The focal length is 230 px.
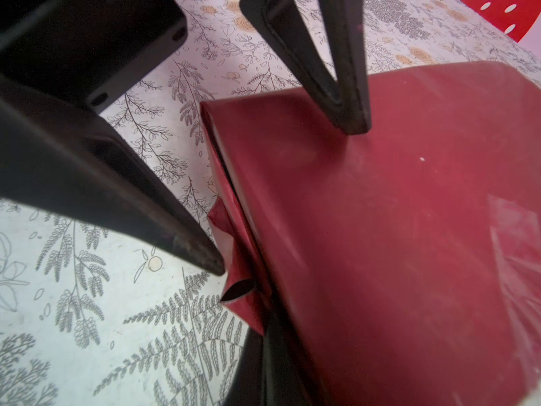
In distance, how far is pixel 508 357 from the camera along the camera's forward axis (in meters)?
0.070

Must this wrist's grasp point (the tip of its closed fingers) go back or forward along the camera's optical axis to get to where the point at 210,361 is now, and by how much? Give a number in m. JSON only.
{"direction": "forward", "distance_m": 0.024}

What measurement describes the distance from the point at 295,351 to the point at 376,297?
0.032 m

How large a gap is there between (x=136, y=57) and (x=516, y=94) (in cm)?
21.5

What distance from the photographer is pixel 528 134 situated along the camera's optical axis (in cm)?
12.8

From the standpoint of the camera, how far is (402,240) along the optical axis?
8.6cm

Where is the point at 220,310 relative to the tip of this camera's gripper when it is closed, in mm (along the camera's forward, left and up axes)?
(36, 25, -9)

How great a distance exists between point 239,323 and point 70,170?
0.110 metres

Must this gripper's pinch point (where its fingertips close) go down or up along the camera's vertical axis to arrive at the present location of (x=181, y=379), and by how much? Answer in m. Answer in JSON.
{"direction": "down", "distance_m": 0.034}

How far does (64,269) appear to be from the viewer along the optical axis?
0.416ft

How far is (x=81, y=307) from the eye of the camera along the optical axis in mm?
120

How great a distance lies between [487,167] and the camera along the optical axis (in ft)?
0.365

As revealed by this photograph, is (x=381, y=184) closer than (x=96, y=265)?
Yes

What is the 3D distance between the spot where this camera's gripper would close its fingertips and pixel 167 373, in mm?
60

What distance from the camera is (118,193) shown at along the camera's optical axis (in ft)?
0.183

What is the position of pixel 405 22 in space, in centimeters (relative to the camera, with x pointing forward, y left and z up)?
(36.9, -22.0, 27.6)

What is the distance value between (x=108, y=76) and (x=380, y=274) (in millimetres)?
119

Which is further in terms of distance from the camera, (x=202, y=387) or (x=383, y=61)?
(x=383, y=61)

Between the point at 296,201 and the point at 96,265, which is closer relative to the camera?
the point at 296,201

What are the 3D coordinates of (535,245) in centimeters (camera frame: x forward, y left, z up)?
(9.2, -10.4, -1.5)

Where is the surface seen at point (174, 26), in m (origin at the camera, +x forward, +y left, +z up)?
(0.086, 0.038, 0.064)

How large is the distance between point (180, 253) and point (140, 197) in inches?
0.78

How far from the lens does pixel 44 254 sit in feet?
0.422

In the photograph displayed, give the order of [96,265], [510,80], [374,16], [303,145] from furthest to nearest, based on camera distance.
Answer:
[374,16] > [510,80] > [96,265] > [303,145]

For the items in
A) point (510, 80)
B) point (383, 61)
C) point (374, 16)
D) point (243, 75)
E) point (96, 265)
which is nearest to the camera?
point (96, 265)

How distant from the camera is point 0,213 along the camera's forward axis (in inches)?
5.28

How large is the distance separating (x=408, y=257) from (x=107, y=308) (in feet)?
0.482
